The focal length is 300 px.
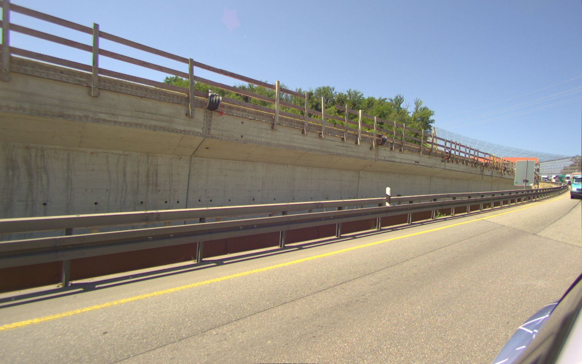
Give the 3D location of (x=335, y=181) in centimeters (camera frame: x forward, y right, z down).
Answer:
(1556, 252, 13)

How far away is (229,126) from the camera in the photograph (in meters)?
10.1

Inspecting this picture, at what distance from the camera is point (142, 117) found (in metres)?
8.28

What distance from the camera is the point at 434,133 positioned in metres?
20.9

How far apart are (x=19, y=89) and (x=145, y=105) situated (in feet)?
8.50

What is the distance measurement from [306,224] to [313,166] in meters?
7.78

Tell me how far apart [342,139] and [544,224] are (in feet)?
26.2

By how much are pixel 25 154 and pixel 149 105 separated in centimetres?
312

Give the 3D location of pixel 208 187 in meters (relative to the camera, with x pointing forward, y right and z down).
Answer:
(10.80, -2.83, 0.32)

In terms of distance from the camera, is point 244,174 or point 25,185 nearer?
point 25,185

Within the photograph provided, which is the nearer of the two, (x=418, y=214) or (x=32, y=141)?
(x=32, y=141)

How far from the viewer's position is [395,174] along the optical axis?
1973cm

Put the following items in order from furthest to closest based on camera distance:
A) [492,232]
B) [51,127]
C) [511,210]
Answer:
1. [511,210]
2. [492,232]
3. [51,127]

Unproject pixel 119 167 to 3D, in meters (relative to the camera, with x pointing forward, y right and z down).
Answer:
(8.88, -4.94, -0.31)

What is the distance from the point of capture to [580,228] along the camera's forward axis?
9.62 metres

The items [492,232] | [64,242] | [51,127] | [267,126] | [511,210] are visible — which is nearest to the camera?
[51,127]

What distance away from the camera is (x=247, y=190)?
11920mm

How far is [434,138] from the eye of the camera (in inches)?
822

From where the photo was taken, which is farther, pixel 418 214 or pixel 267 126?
pixel 418 214

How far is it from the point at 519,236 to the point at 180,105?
400 inches

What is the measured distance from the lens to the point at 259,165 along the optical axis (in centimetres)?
1228

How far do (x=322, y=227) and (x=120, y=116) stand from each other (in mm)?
6191

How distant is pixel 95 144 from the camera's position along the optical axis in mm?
8336
